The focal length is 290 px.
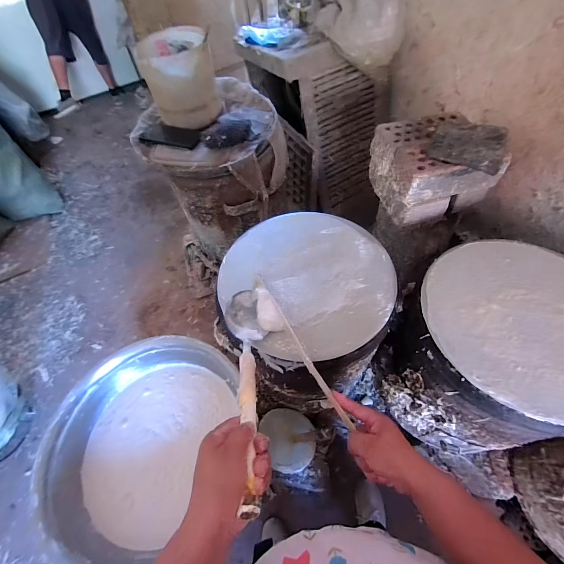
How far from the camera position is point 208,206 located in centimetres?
84.2

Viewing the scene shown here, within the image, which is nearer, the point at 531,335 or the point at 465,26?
the point at 531,335

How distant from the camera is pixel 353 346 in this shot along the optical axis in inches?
21.18

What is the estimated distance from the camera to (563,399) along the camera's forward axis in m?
0.46

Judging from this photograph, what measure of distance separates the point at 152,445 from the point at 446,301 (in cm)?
81.6

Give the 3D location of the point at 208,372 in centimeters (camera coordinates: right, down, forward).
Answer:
(-21.6, 26.6, 86.3)

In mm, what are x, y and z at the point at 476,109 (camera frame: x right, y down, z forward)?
(592, -522, 883)

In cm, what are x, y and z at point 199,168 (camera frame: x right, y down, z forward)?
(-21.2, -29.3, 75.8)

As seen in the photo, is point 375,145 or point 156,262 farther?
point 156,262

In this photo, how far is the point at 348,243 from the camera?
661 millimetres

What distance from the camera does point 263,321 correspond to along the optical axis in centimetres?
54.8

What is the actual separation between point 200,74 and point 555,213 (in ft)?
3.38

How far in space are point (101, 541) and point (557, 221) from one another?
1.42 metres

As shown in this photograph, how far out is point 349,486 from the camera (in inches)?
43.27

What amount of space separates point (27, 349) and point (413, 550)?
1.95 m

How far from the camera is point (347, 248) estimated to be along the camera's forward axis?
2.144 ft

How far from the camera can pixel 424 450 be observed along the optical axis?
994 millimetres

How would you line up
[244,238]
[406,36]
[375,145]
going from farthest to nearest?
[406,36]
[375,145]
[244,238]

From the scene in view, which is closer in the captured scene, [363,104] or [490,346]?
[490,346]

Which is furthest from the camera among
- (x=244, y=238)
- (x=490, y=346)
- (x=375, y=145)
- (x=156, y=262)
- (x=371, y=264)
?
(x=156, y=262)

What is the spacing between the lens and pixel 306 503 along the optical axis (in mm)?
1106

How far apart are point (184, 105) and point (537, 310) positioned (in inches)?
36.52

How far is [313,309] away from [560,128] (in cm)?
79.1
